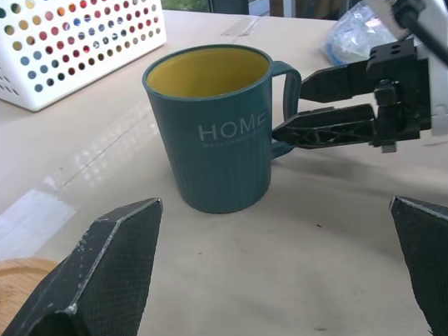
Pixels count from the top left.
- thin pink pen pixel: thin pink pen not visible
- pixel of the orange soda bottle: not in frame
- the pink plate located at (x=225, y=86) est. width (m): not visible
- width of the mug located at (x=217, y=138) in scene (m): 0.072
